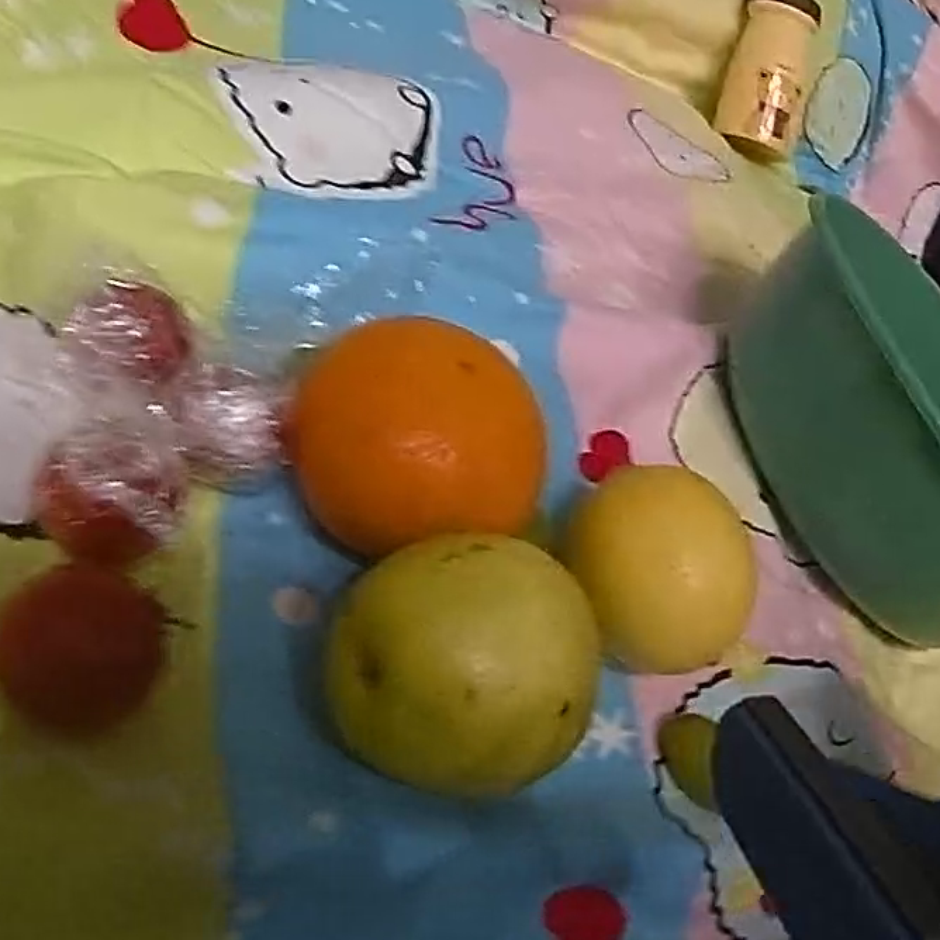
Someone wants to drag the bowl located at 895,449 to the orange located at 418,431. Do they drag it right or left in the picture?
Left
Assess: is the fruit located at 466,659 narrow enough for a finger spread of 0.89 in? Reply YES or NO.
NO
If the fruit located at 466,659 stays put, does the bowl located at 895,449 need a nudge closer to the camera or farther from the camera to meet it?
Closer
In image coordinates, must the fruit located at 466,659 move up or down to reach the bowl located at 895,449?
Up
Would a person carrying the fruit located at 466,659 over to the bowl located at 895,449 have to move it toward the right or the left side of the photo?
Right
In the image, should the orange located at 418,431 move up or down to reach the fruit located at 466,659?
Down
